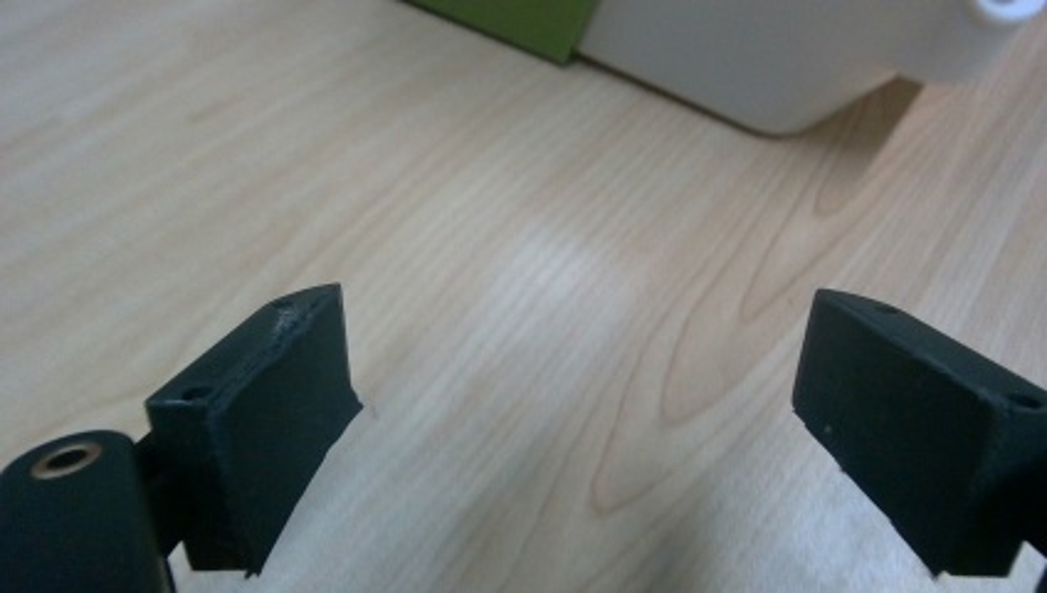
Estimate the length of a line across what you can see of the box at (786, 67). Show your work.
Physical size ≈ 11.7 cm
Opposite edges: (611, 67), (986, 67)
Apparent size = 986 − 611 = 375 px
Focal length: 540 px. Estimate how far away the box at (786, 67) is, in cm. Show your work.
Depth = focal length × physical size / apparent size = 540 × 11.7 / 375 = 16.8 cm
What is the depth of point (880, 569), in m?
0.114
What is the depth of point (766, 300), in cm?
15.4
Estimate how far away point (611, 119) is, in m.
0.203
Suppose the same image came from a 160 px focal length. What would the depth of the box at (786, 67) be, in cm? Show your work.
Depth = focal length × physical size / apparent size = 160 × 11.7 / 375 = 5.0 cm
